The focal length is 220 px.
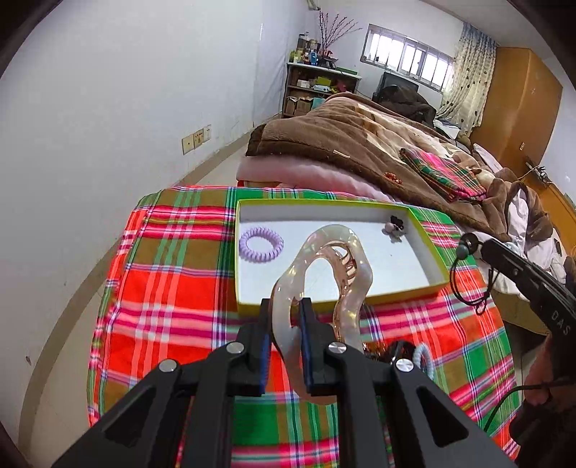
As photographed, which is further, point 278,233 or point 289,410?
point 278,233

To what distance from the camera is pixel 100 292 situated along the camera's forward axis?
67.9 centimetres

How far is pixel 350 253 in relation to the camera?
10.9 cm

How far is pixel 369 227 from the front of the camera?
1.072 ft

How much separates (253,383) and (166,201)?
323 mm

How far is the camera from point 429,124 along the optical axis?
167.5cm

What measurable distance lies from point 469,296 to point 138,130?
111.9cm

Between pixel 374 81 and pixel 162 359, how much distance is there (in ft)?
9.10

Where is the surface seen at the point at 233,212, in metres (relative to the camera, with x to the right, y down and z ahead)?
(-0.074, -0.051, 0.315)

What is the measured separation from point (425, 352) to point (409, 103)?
237.4cm

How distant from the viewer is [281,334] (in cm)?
9.4

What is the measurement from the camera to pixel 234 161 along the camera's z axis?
140.7 cm

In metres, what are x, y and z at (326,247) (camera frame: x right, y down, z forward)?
(0.023, 0.000, 0.118)

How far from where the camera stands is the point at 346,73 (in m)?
1.54

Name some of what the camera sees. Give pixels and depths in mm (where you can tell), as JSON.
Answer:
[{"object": "purple spiral hair tie", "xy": [261, 246]}, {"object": "brown blanket", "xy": [342, 144], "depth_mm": 507}, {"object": "small dark-and-pink ornament", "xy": [395, 226], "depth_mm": 316}, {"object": "plaid cloth", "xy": [173, 274], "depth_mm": 231}]

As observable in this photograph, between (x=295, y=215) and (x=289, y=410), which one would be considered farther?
(x=295, y=215)

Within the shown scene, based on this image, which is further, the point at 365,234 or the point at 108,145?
the point at 108,145

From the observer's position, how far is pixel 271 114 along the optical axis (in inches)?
72.26
